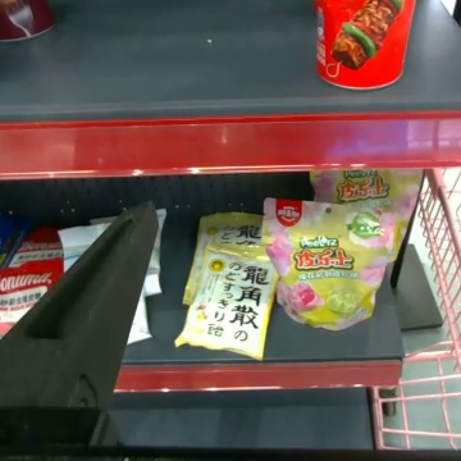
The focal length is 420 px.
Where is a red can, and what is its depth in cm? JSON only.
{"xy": [364, 26], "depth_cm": 27.4}
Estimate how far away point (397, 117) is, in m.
0.295
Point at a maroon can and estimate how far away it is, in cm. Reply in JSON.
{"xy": [13, 19], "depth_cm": 37.8}
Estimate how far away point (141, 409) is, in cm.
94.2
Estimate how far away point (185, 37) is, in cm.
38.6
